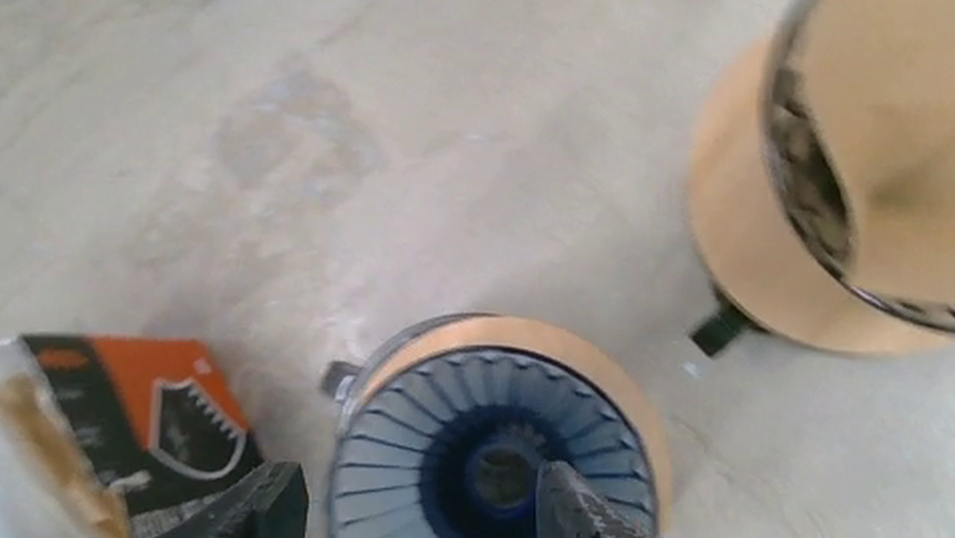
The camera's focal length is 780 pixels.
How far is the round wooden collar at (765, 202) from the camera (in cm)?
25.9
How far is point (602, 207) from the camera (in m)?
0.37
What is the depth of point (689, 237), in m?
0.36
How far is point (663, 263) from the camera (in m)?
0.36
